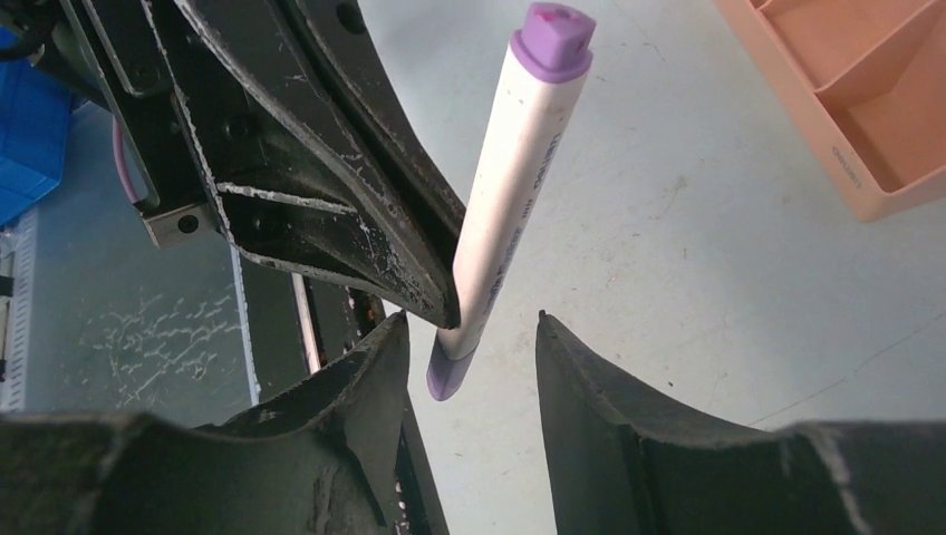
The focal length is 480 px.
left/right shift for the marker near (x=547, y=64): 0.011 m to the right.
